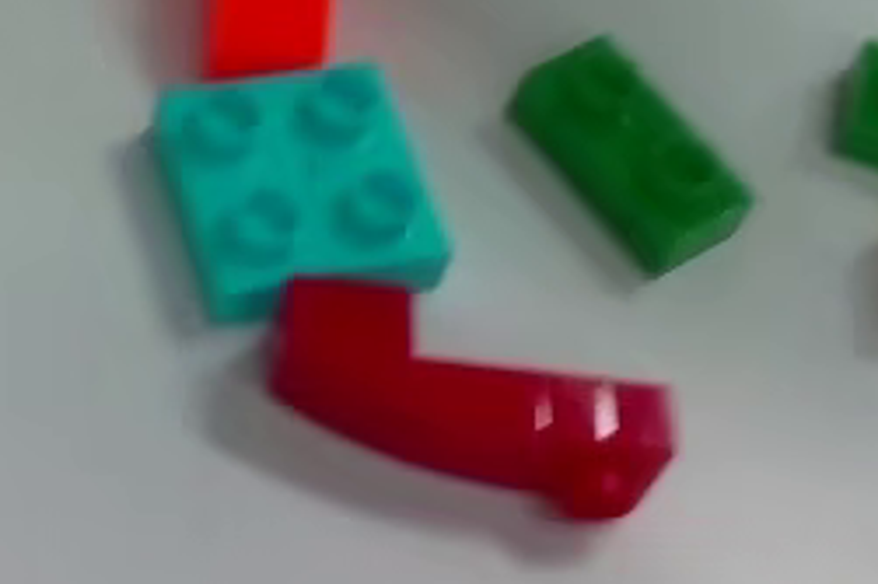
To pick up the green block near x=638, y=162, how wide is it across? Measure in mm.
=> 17 mm
Longest visible extent of the green block near x=638, y=162?
(A) 54 mm (B) 32 mm (C) 90 mm
=> (B)
Compute the depth of the green block near x=638, y=162 in camera coordinates.
(A) 507 mm (B) 279 mm
=> (B)
